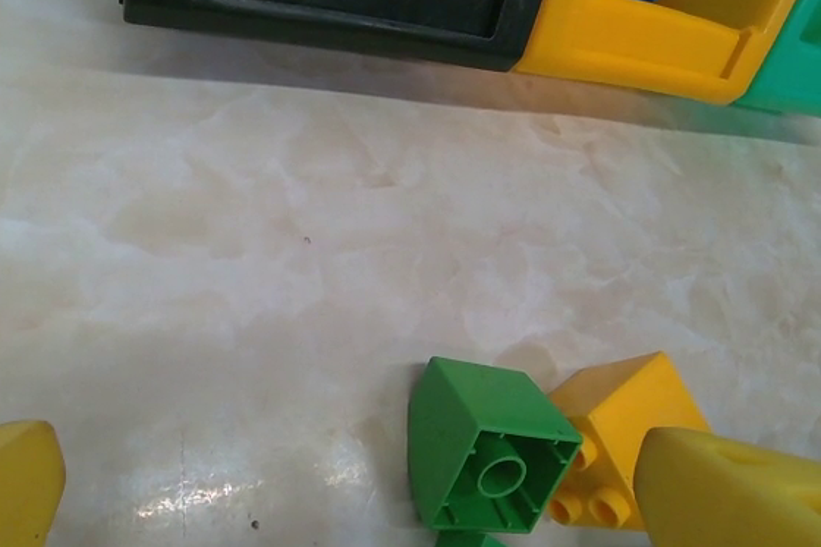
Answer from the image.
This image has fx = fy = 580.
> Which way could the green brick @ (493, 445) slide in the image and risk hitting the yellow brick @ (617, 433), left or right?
right
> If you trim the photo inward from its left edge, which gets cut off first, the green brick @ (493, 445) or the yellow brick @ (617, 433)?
the green brick
